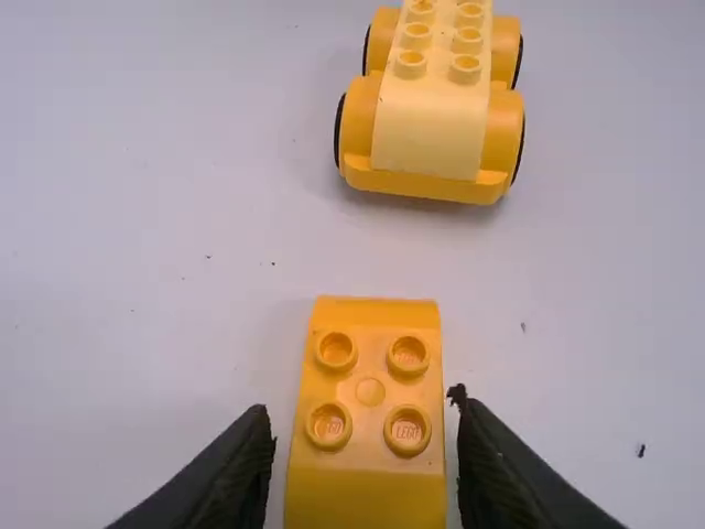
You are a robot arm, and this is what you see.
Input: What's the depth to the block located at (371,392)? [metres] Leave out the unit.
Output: 0.087
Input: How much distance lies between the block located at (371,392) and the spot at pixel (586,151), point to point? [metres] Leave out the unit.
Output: 0.136
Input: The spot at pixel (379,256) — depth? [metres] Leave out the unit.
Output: 0.140
